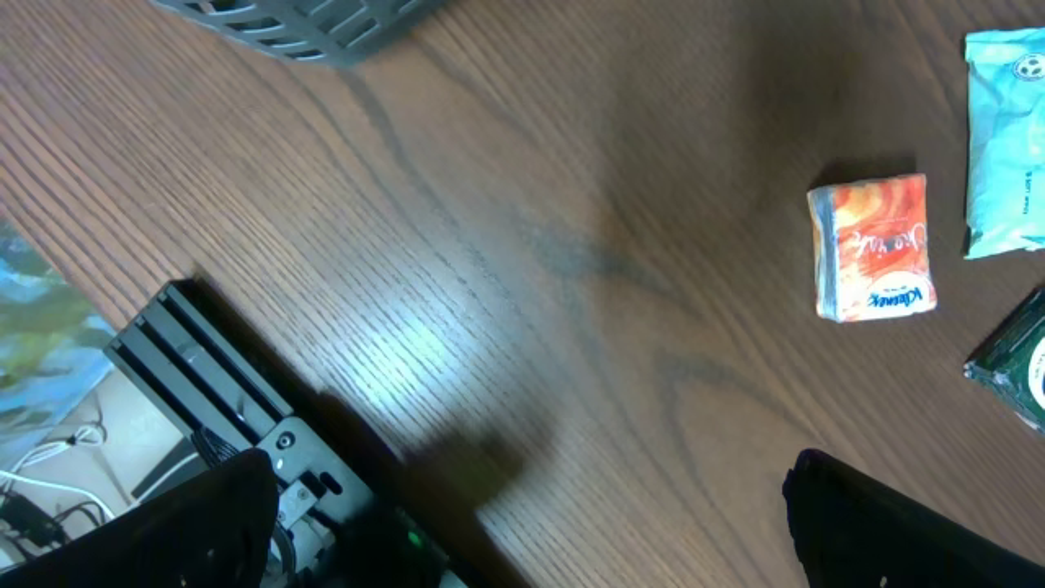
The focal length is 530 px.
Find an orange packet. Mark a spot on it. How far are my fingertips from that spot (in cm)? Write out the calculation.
Where the fingertips would meet: pixel (521, 482), depth ≈ 9.5 cm
Orange packet: pixel (869, 213), depth ≈ 26.9 cm
Ahead = object depth − fingertip depth = 26.9 − 9.5 = 17.4 cm
Right of the fingertips ≈ 17.6 cm
Down from the fingertips ≈ -7.6 cm
Total distance = √(ahead² + right² + down²) = √(17.4² + 17.6² + (-7.6)²) = 25.9 cm
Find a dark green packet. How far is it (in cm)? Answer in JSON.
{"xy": [1006, 360], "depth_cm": 28.7}
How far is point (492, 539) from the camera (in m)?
0.326
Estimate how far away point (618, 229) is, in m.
0.308
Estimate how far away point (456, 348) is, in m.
0.318
